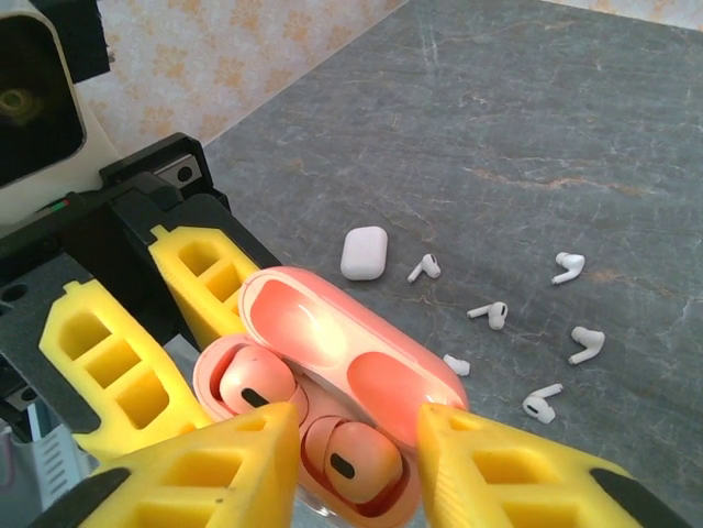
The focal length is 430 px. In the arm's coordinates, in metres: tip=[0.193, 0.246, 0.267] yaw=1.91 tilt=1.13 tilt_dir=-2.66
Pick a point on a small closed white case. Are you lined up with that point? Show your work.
Small closed white case: pixel (364, 252)
Where the gripper would land, going straight down: (357, 422)
Gap right in the image ≈ -0.062 m
Gap up in the image ≈ 0.234 m
Image right, in the arm's axes = (cos(yaw), sin(yaw)) = (cos(1.91), sin(1.91)) = (-0.333, 0.943)
Image up, in the arm's axes = (-sin(yaw), cos(yaw)) = (-0.943, -0.333)
Move = gap right * image right + gap up * image up = -0.062 * (-0.333, 0.943) + 0.234 * (-0.943, -0.333) = (-0.200, -0.136) m
Goal = tip + move = (0.193, 0.246) + (-0.200, -0.136) = (-0.007, 0.110) m
Distance to move = sqrt((-0.200)^2 + (-0.136)^2) = 0.242 m
Lined up (within 0.02 m)? 0.242 >= 0.02, so no
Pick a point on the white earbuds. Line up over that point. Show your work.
White earbuds: pixel (569, 266)
Where the gripper would land, going straight down: (357, 422)
Gap right in the image ≈ 0.116 m
Gap up in the image ≈ 0.188 m
Image right, in the arm's axes = (cos(yaw), sin(yaw)) = (cos(1.91), sin(1.91)) = (-0.333, 0.943)
Image up, in the arm's axes = (-sin(yaw), cos(yaw)) = (-0.943, -0.333)
Move = gap right * image right + gap up * image up = 0.116 * (-0.333, 0.943) + 0.188 * (-0.943, -0.333) = (-0.216, 0.047) m
Goal = tip + move = (0.193, 0.246) + (-0.216, 0.047) = (-0.023, 0.293) m
Distance to move = sqrt((-0.216)^2 + 0.047^2) = 0.221 m
Already lined up (within 0.02 m)? 0.221 >= 0.02, so no
